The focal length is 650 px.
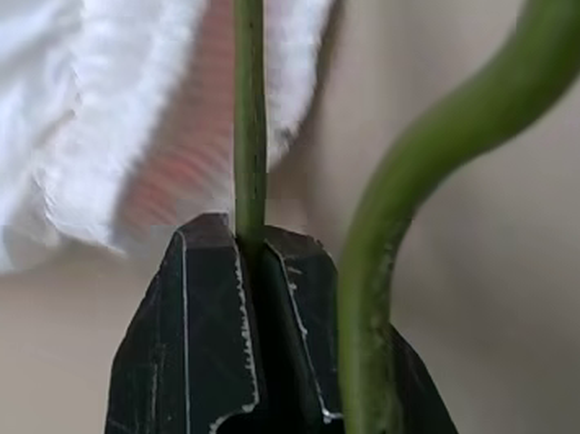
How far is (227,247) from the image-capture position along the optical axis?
74 mm

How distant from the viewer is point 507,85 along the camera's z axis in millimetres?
58

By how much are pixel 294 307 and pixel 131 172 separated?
5.0 centimetres

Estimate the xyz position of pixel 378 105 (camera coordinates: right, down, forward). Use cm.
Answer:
(1.3, -1.7, 10.1)

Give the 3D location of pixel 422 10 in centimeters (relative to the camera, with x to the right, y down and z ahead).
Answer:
(1.9, -3.0, 9.5)

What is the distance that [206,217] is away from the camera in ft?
0.277

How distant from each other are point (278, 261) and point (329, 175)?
3.6cm

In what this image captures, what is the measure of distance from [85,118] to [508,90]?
7.6 centimetres

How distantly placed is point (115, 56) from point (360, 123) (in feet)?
0.134

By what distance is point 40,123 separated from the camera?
0.121m

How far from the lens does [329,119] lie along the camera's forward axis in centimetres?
10.5

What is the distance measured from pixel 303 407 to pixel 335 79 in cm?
5.8

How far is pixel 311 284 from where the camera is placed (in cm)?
7.0

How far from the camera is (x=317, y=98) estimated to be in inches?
4.13

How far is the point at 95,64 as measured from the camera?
0.343ft

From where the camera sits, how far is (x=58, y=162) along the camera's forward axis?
0.116m

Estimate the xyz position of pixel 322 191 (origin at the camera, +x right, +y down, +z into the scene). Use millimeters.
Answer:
(5, -4, 108)
